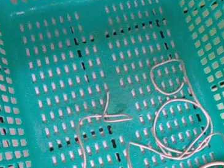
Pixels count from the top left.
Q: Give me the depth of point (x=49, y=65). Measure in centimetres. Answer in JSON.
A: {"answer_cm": 27.0}
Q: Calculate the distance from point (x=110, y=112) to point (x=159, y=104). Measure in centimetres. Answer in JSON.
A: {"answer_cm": 5.4}
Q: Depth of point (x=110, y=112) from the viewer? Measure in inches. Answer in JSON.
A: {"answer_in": 10.2}
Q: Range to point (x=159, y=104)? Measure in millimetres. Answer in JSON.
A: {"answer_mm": 263}
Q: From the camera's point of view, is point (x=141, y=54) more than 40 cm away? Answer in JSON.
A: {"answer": false}
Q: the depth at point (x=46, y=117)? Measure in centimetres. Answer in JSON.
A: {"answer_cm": 25.4}
